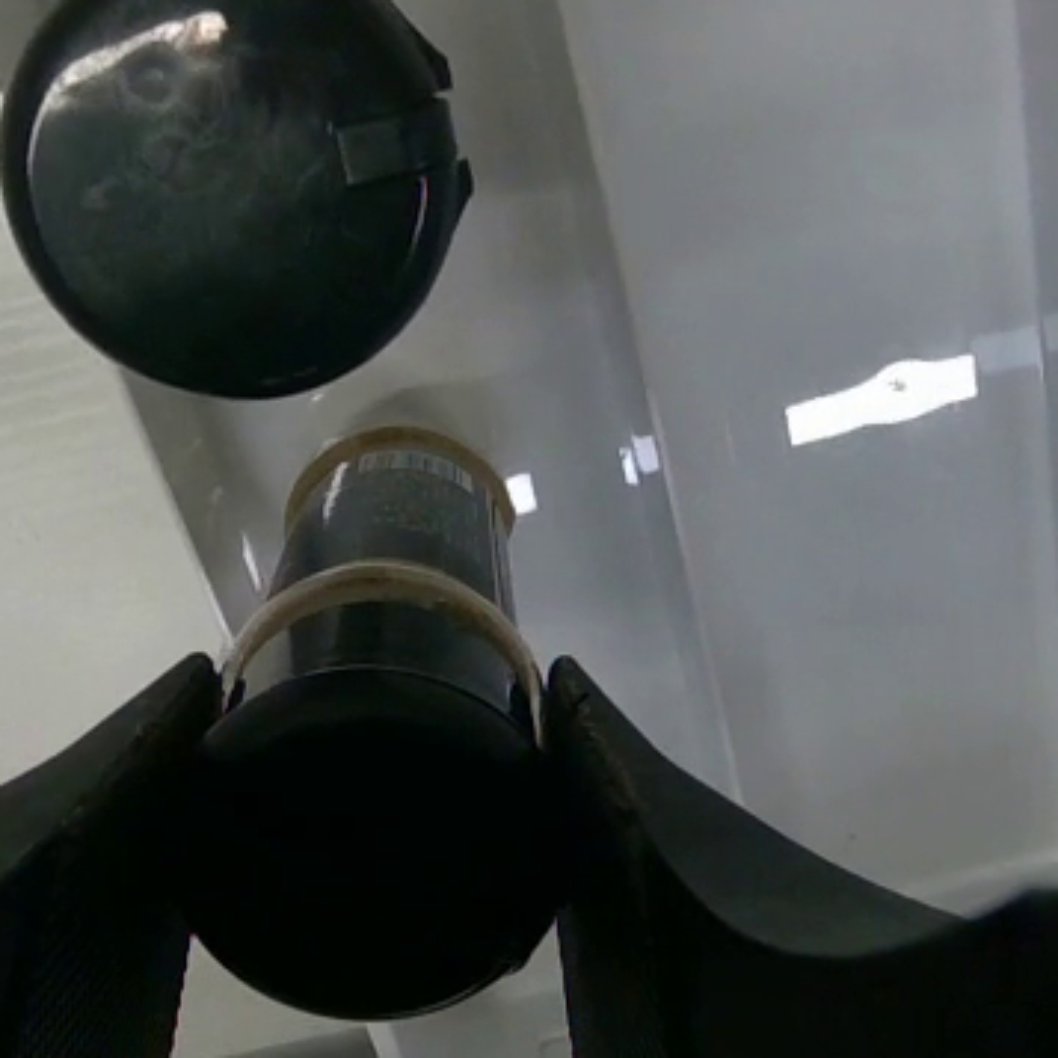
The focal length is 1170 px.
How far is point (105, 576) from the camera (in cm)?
23.8
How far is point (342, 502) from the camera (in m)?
0.179
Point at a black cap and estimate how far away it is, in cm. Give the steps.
Location: (235, 182)
Edge pixels: (23, 57), (439, 265)
Size in the image = sqrt((439 - 23)**2 + (265 - 57)**2) = 465 px
Actual size ~ 3.9 cm
Depth = focal length * actual size / size in the image = 1170 * 3.9 / 465 = 9.8 cm
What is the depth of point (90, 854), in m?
0.092
